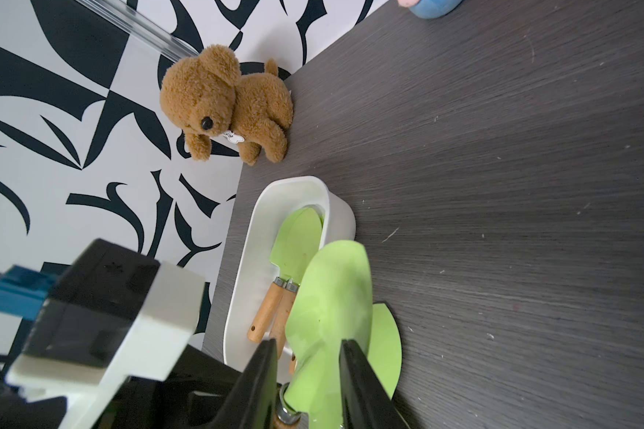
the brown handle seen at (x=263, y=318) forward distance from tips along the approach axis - 0.181 m
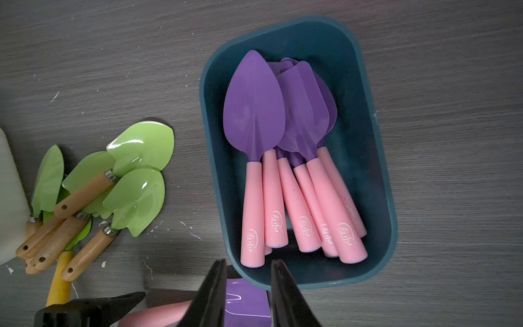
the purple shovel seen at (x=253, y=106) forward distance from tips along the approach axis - 0.155 m
